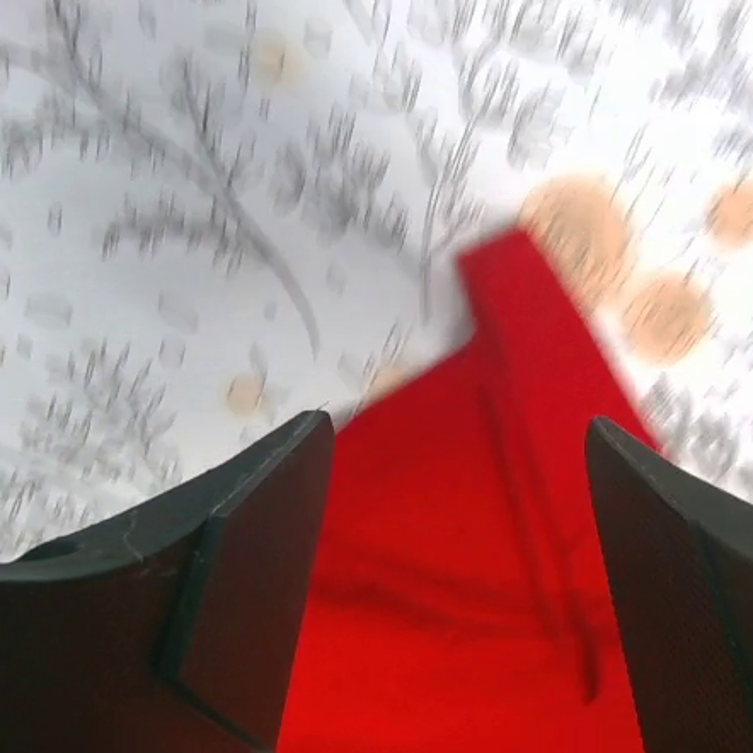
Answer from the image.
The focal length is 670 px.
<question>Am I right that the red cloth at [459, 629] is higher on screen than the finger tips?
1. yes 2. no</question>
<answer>2</answer>
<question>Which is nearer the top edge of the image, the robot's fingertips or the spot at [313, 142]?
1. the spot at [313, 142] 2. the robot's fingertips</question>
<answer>1</answer>
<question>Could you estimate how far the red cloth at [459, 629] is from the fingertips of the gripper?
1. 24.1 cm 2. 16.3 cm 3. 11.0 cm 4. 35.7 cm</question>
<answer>3</answer>
